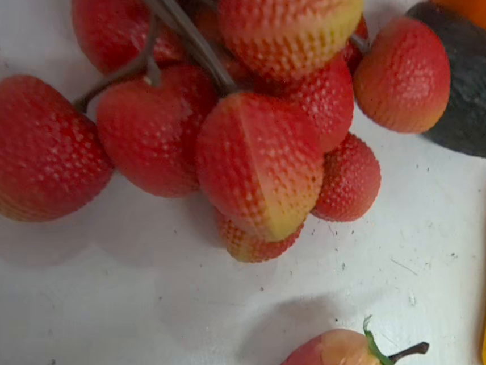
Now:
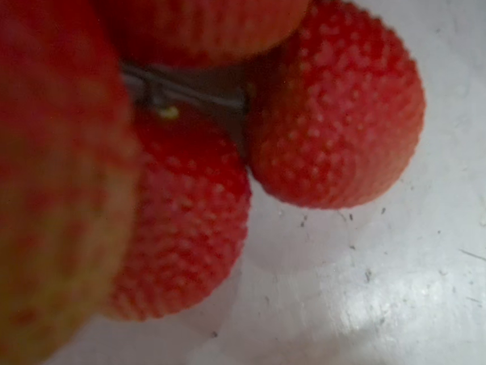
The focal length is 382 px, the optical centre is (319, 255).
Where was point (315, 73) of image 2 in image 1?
[343, 161]
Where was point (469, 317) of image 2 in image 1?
[394, 297]
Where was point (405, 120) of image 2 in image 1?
[374, 184]
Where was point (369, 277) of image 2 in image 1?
[343, 267]
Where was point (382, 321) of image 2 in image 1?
[349, 294]
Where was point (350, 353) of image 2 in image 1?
[332, 310]
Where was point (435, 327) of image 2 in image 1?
[376, 301]
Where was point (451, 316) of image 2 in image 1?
[385, 296]
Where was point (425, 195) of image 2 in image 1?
[374, 226]
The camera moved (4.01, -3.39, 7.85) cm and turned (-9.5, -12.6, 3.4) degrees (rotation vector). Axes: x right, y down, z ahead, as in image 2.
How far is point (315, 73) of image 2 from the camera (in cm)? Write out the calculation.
Match in image 1: (343, 161)
Lens distortion: small, but non-square pixels can throw off triangulation
Depth ≈ 6.2 cm
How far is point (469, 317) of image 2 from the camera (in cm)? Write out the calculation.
Match in image 1: (394, 297)
Lens distortion: small
With the camera's turn undone = (394, 297) rotated by (9.5, 12.6, -3.4) degrees = (487, 227)
Disparity in y = 227 − 317 = -90 px
Pixels from centre = 227 − 255 = -28 px
Depth = (focal length × move down − pixels from centre × move ahead) / disparity = (382 × (-3.39) − (-28) × 7.85) / (-90) = (-1294.98 − (-219.8)) / (-90) = -1075.18 / (-90) = 11.9 cm
